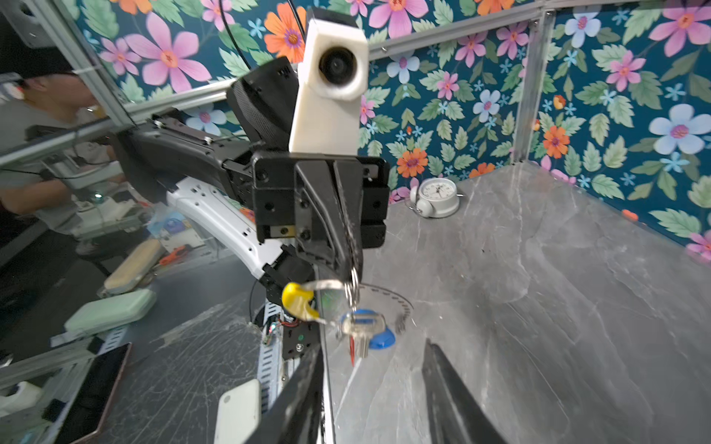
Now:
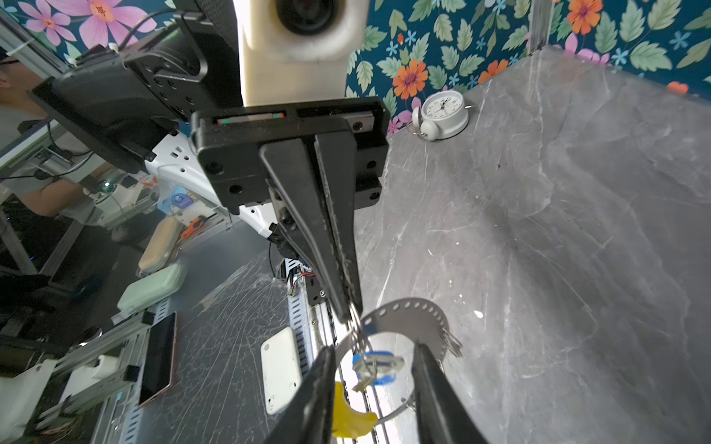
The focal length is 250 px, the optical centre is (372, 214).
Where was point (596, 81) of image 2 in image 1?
[566, 196]
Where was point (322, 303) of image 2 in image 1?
[297, 358]
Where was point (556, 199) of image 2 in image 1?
[532, 291]
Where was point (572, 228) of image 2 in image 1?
[546, 320]
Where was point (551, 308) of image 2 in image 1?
[526, 398]
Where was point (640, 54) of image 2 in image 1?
[599, 183]
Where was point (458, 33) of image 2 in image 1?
[456, 136]
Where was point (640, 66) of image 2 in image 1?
[600, 192]
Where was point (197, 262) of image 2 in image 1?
[169, 292]
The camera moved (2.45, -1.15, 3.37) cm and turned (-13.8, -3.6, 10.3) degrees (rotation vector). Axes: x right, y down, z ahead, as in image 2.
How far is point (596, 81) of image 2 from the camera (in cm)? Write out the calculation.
Match in image 1: (566, 196)
Lens distortion: small, but non-square pixels can throw off triangulation
Depth by eye ≈ 55.4 cm
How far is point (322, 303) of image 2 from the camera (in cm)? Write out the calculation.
Match in image 1: (297, 358)
Lens distortion: small, but non-square pixels can throw off triangulation
Depth by eye ≈ 48.5 cm
